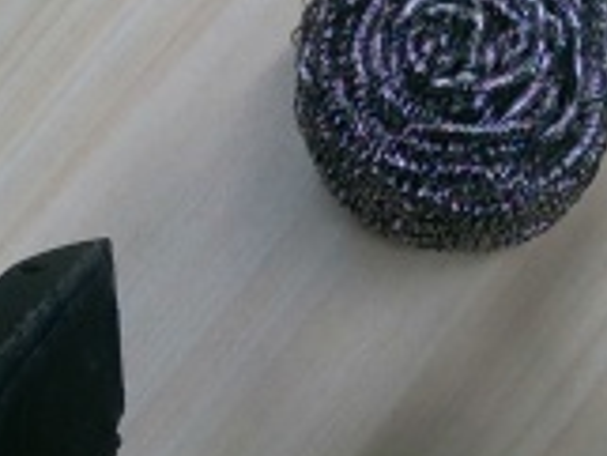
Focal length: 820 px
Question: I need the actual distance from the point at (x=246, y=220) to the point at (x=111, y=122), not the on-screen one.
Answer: Close to 3.8 cm.

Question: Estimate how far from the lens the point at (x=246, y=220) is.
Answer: I'd say 16.8 cm.

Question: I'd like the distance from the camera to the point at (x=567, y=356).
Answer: The depth is 15.2 cm.

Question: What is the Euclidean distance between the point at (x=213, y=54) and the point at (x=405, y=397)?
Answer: Around 8.4 cm, point to point.

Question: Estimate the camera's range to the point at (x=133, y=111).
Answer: Somewhere near 17.8 cm.

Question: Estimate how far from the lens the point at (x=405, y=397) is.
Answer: Its depth is about 15.4 cm.

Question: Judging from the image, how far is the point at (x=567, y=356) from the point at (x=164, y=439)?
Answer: About 7.8 cm.

